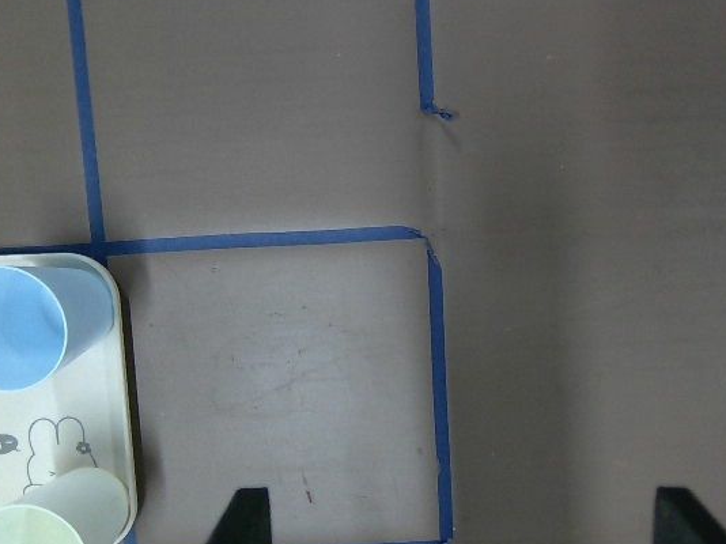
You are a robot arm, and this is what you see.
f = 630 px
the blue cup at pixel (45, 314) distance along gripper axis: 29.9cm.
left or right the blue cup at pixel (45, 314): Left.
